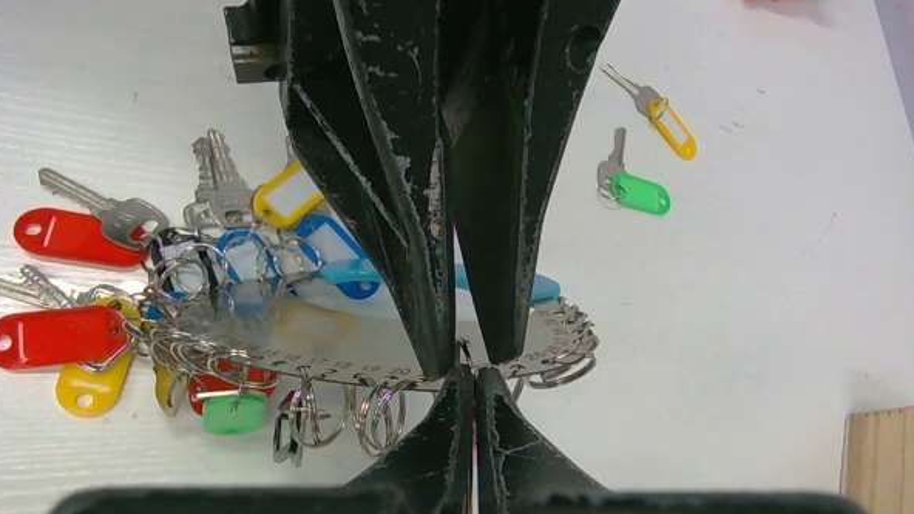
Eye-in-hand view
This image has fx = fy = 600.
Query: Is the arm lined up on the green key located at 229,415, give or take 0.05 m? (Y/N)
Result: N.
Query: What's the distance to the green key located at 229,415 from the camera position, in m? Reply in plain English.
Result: Somewhere near 0.228 m.
